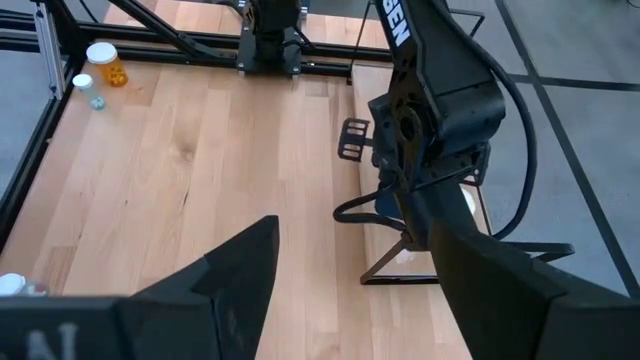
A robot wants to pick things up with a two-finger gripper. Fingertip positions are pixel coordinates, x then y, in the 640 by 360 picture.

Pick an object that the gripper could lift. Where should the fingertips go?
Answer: [[74, 101], [107, 83]]

